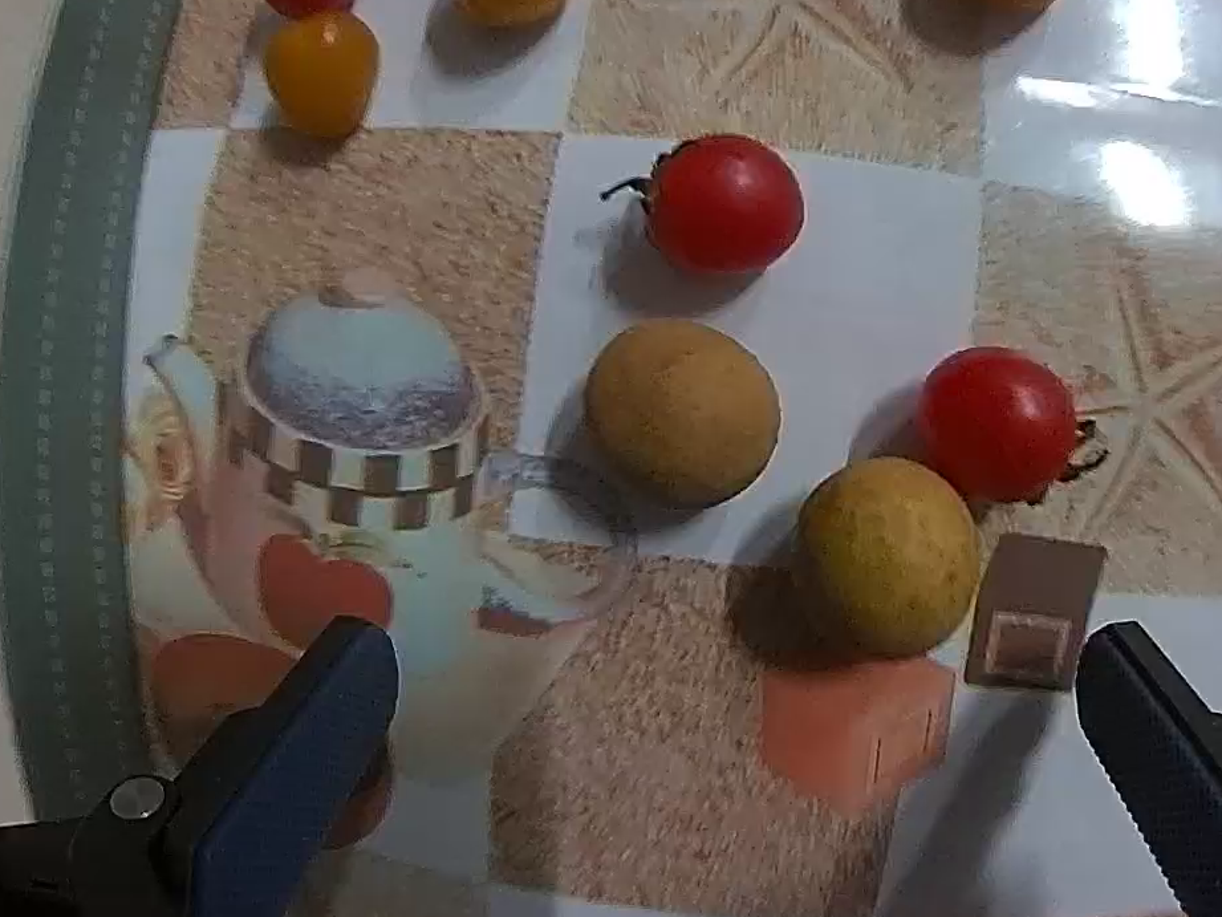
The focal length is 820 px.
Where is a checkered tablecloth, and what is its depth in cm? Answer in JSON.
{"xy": [1149, 40], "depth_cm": 12.2}
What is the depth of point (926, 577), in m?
0.099
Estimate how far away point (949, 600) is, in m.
0.100
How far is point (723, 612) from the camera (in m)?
0.120
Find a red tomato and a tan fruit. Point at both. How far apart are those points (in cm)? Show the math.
Red tomato: at (995, 422), depth ≈ 10.2 cm
Tan fruit: at (884, 571), depth ≈ 9.9 cm
Difference across the image ≈ 2.4 cm
Depth difference = 10.2 − 9.9 = 0.3 cm
Straight-line distance = √(difference across the image² + depth difference²) = √(2.4² + 0.3²) = 2.4 cm
